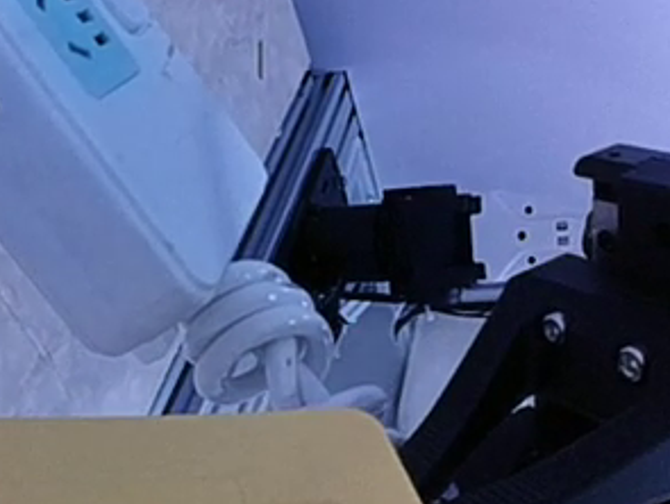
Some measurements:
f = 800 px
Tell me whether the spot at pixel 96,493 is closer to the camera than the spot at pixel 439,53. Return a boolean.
true

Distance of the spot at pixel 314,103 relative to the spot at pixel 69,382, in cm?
about 43cm

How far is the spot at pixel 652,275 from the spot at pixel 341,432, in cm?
about 9cm

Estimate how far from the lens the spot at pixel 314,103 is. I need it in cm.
about 72cm

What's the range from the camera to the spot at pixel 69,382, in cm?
about 36cm

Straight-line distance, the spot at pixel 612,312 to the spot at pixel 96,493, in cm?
about 11cm

